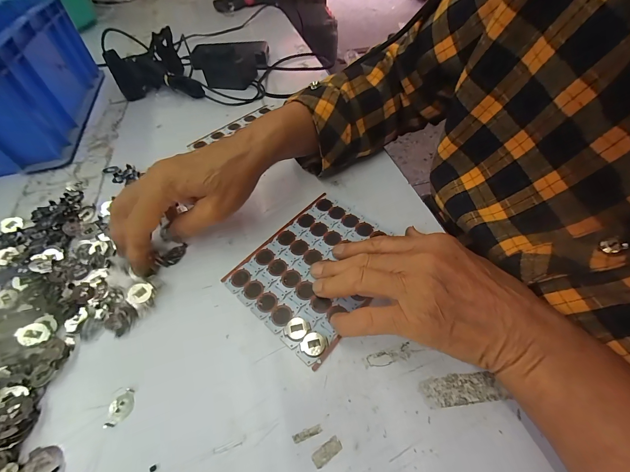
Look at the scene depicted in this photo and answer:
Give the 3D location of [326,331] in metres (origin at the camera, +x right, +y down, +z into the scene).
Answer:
(0.010, 0.078, 0.216)

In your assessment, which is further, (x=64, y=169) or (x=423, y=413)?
(x=64, y=169)

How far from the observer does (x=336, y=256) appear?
0.821 ft

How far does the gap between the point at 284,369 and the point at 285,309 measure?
0.05 meters

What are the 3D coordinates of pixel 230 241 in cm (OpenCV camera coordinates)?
(-8.9, 0.6, 27.8)

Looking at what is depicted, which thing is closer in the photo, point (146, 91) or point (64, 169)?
point (64, 169)

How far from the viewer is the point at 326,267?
0.23 m

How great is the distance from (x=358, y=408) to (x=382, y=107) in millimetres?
291

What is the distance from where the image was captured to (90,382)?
0.658ft

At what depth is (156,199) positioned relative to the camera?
0.680 ft

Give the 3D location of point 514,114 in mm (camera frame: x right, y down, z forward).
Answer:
(158, -96, 210)

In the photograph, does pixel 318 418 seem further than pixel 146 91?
No

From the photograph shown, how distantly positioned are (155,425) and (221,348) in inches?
2.43

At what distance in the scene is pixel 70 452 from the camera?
17.6 cm

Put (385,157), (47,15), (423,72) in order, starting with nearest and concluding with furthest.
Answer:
1. (423,72)
2. (385,157)
3. (47,15)

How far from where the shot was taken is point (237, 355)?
20.9 centimetres

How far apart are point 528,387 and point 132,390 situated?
26.2 cm

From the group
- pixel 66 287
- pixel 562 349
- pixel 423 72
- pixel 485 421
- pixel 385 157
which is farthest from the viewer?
pixel 385 157

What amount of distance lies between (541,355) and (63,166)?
0.54 metres

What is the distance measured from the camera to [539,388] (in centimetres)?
14.8

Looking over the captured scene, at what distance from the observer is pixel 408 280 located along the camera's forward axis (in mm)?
179

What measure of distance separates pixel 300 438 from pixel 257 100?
1.543ft

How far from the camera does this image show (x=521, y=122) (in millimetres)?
208
